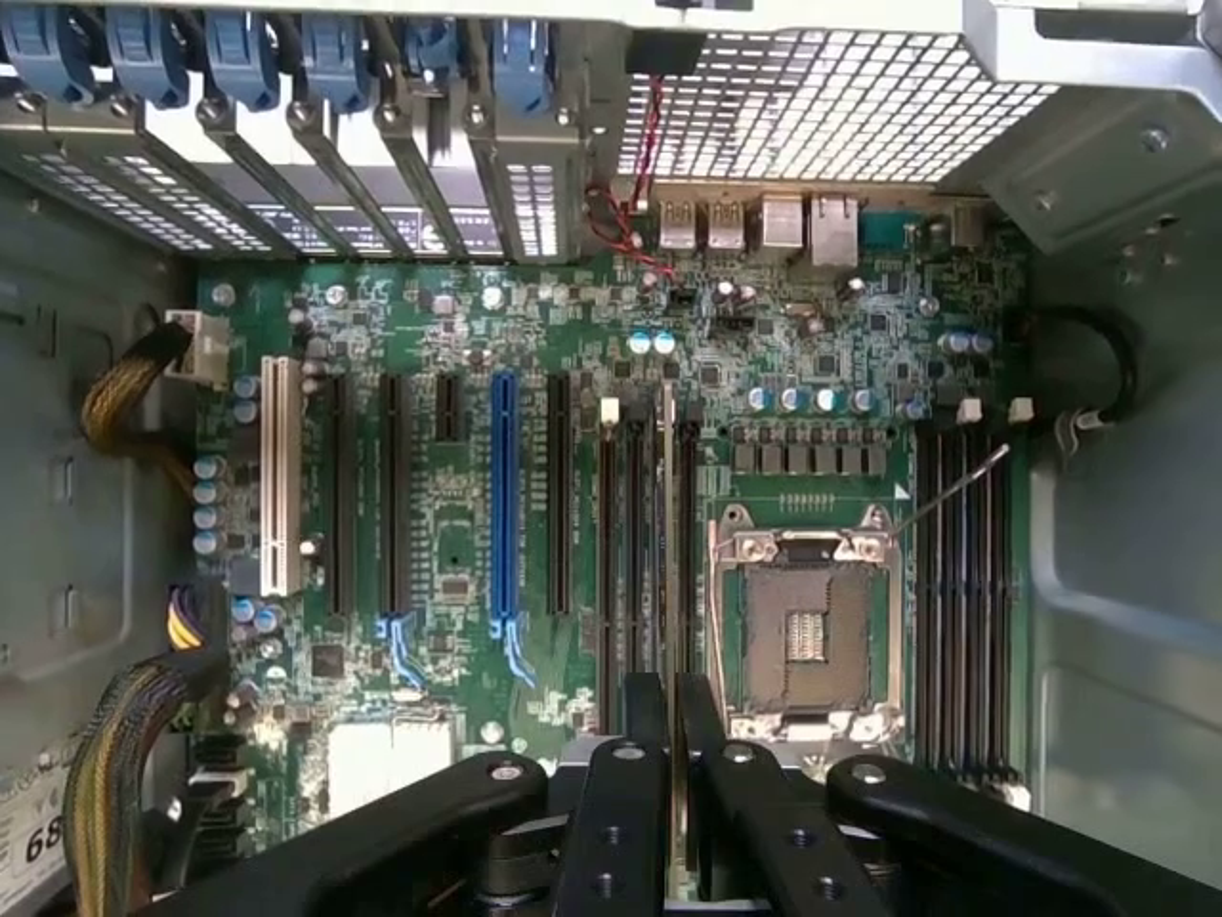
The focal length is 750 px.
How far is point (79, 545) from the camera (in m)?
0.226
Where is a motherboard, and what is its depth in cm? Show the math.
Location: (493, 491)
Endpoints: (197, 559), (918, 502)
Size in pixels = sqrt((918 - 197)**2 + (559 - 502)**2) = 723 px
True size ~ 27.7 cm
Distance from the camera = focal length * true size / size in pixels = 750 * 27.7 / 723 = 28.7 cm
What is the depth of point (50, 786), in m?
0.216
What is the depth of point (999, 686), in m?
0.294
